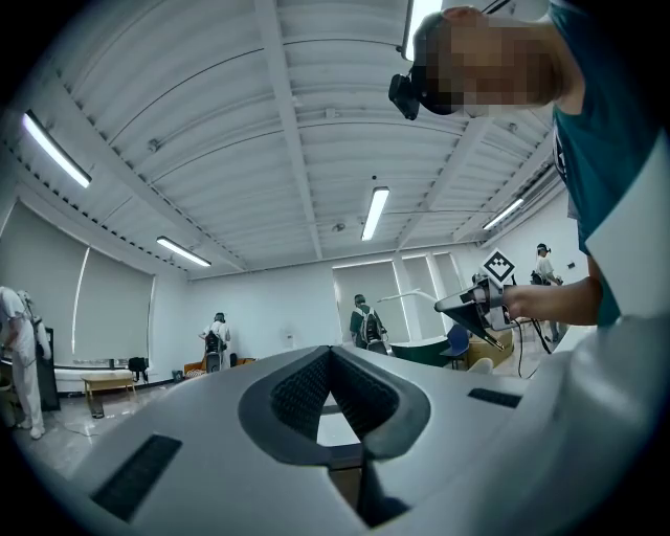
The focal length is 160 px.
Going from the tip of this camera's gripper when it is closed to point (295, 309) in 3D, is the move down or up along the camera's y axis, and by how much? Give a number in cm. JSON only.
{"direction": "down", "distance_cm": 90.4}

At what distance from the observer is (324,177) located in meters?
1.84

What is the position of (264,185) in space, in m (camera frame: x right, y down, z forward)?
(-0.898, -1.069, 1.782)

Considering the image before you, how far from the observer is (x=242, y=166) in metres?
1.45

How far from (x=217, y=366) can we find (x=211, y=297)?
6.832 feet

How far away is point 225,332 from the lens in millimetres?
2717

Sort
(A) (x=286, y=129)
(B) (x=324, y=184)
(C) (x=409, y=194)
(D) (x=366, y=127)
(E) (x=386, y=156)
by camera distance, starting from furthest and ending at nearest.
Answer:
1. (C) (x=409, y=194)
2. (B) (x=324, y=184)
3. (E) (x=386, y=156)
4. (D) (x=366, y=127)
5. (A) (x=286, y=129)

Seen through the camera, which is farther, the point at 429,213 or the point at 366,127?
the point at 429,213

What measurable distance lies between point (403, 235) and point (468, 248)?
9.521 ft

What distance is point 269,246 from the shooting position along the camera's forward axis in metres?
3.27

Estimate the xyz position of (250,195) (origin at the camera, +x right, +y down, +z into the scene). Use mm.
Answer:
(-1133, -1003, 1873)

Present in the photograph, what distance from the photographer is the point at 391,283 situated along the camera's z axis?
397.6 centimetres

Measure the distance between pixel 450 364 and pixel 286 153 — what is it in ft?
14.38

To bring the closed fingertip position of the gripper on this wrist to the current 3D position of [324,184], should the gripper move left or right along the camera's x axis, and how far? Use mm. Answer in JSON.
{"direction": "left", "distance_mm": 149}

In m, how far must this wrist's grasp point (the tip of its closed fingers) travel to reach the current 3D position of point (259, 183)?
2.19

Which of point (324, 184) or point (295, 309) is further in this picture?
point (295, 309)

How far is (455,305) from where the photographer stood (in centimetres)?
29.0

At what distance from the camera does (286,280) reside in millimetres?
3860

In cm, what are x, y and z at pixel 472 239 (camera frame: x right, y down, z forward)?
(436.9, -95.4, 401.2)

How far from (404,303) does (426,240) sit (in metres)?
1.84

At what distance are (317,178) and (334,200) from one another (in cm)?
50.1

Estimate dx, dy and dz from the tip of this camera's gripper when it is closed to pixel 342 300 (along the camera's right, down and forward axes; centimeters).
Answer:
(19.3, 72.2, 367.4)

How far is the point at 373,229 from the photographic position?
100.40 inches

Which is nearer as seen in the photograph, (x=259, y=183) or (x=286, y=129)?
(x=286, y=129)

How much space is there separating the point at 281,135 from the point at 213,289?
4.25 meters

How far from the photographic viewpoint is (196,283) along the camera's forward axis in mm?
3788

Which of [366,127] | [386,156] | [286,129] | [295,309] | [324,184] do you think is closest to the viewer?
[286,129]
